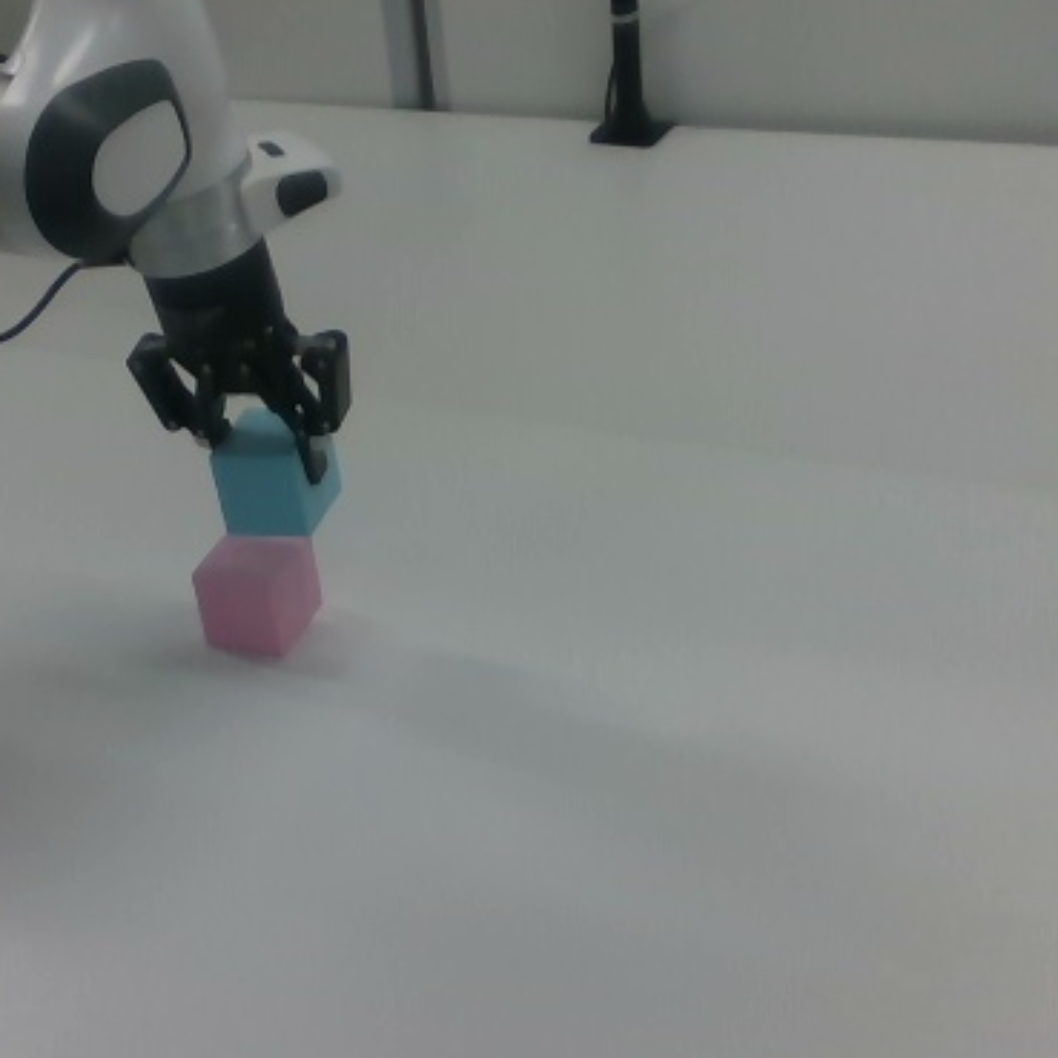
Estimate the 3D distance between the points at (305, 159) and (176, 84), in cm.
10.5
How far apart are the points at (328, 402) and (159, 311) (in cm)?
11.6
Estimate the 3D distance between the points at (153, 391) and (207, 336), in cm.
9.1
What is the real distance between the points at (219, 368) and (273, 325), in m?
0.052
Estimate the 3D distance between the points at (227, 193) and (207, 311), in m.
0.073
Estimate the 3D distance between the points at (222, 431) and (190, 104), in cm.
25.0
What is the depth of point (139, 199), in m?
0.880
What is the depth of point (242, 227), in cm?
97.6
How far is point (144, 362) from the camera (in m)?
1.072
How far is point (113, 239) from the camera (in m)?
0.886
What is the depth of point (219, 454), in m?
1.107
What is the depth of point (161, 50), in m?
0.899
